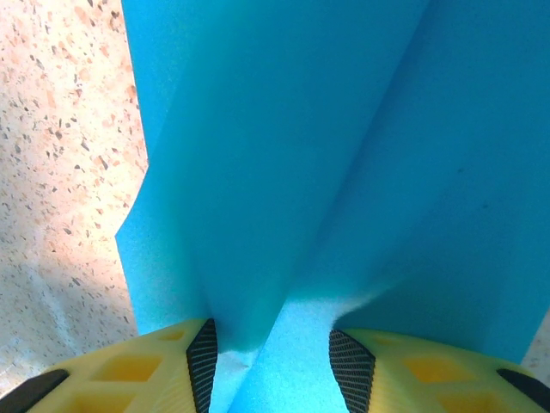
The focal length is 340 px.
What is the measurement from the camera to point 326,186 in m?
0.07

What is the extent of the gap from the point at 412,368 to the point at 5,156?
6.19 inches

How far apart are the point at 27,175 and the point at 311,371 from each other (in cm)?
12.6

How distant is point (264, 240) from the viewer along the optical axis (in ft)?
0.28

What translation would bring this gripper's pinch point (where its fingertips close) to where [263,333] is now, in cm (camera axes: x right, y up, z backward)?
(-0.5, -0.2, -0.5)

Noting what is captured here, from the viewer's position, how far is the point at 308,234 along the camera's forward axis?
0.08 m

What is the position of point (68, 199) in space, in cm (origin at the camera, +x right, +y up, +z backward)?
(-7.6, 0.4, -12.2)

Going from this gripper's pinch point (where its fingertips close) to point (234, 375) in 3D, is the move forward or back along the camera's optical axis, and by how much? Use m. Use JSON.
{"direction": "forward", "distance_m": 0.020}

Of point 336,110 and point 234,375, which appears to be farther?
point 234,375

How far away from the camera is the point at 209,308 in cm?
10.3

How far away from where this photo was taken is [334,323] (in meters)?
0.09

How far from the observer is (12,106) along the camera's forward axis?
11.5cm

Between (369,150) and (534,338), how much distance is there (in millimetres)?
51

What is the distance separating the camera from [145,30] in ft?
0.26

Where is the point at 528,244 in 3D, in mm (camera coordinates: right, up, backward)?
(47, -6, -62)

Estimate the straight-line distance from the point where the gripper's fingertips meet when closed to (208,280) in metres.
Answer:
0.03

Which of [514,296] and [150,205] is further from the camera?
[150,205]

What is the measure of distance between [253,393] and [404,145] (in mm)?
95

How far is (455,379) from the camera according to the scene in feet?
0.20

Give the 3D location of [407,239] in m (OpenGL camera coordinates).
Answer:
(0.028, -0.006, -0.071)

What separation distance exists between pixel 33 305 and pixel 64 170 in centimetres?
10.6

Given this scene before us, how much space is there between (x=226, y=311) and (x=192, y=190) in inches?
1.49

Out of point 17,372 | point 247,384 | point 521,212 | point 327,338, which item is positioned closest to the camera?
point 521,212

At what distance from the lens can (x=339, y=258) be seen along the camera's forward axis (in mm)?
79

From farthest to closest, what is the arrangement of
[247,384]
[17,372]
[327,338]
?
[17,372]
[247,384]
[327,338]

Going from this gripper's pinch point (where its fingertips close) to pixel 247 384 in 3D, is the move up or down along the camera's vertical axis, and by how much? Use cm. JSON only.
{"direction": "down", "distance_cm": 2.4}
